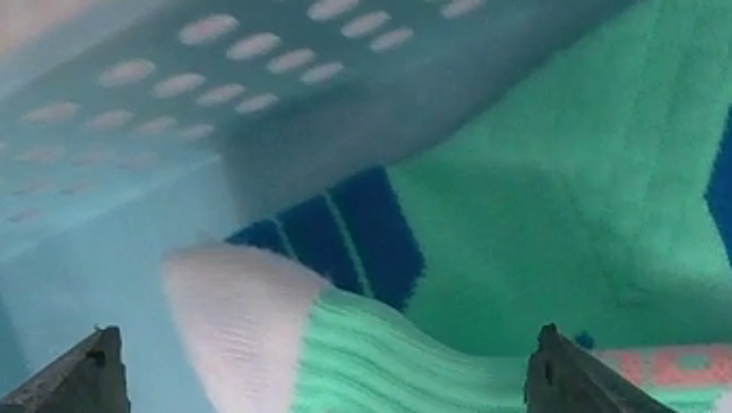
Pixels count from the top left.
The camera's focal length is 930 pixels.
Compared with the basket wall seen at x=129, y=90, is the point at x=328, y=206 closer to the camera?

No.

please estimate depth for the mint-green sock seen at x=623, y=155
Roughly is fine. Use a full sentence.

Along the camera's viewing axis, the mint-green sock seen at x=623, y=155 is 17 centimeters out.

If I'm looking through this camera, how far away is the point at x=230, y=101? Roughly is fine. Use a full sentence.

The estimated depth of the point at x=230, y=101 from the camera is 17 centimeters.

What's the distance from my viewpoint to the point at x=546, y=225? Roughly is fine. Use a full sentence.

The distance between the lens and the point at x=546, y=225 is 18 centimeters.

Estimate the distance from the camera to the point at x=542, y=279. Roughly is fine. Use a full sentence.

Along the camera's viewing axis, the point at x=542, y=279 is 17 centimeters out.

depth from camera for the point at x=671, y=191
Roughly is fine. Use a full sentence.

From the lens, the point at x=671, y=191 is about 17 centimeters away.

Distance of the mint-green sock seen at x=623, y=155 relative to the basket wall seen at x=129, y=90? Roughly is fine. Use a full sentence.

The distance of the basket wall seen at x=129, y=90 from the mint-green sock seen at x=623, y=155 is about 9 centimeters.

